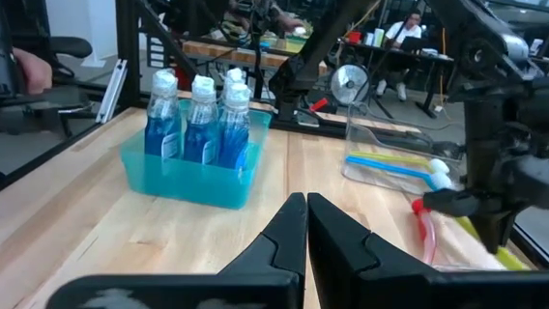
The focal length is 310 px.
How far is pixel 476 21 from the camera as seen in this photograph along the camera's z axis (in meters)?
0.35

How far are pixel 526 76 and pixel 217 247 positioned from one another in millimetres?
388

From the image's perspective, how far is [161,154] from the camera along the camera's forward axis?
1.388 ft

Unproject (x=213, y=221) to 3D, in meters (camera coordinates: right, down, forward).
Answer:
(-0.081, 0.089, 0.421)

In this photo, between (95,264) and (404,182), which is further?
(404,182)

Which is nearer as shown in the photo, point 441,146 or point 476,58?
point 476,58

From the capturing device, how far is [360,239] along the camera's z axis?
0.07 metres

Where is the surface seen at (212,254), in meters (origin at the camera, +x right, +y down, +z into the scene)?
(-0.073, 0.117, 0.369)

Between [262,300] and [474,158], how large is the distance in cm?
38.5

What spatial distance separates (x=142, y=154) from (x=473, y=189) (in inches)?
16.12

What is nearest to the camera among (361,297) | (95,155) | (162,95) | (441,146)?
(361,297)

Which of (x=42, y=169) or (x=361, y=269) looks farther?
(x=42, y=169)

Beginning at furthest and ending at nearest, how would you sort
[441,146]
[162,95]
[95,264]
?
[441,146] > [162,95] > [95,264]

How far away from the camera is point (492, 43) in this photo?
0.34m

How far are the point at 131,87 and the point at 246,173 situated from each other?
445mm

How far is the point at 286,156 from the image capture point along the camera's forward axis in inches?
24.73

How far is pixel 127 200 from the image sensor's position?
1.418 feet

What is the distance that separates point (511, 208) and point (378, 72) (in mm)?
4153

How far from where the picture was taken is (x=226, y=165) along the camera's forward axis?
0.43m

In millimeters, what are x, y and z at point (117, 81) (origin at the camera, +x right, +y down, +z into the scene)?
(-338, -157, 686)

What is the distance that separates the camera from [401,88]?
4.29 meters

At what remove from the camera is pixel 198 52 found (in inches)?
65.38

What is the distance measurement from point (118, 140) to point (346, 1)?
479 mm
